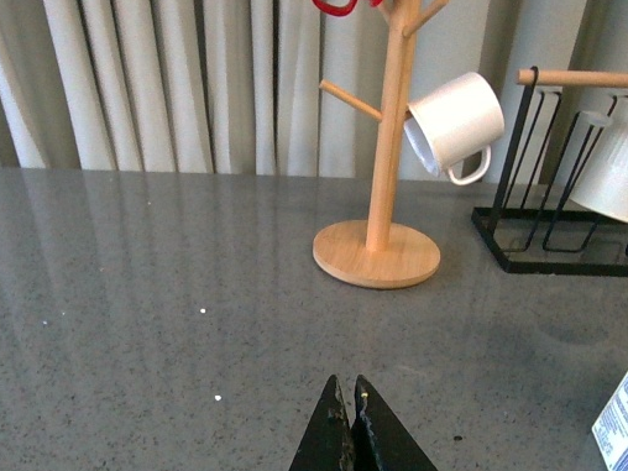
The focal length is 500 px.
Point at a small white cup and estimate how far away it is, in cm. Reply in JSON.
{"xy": [456, 123], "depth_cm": 40.7}
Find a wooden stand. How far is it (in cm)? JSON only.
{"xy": [373, 252], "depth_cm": 48.6}
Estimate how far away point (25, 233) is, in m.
0.530
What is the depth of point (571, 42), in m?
0.590
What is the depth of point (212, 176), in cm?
69.6
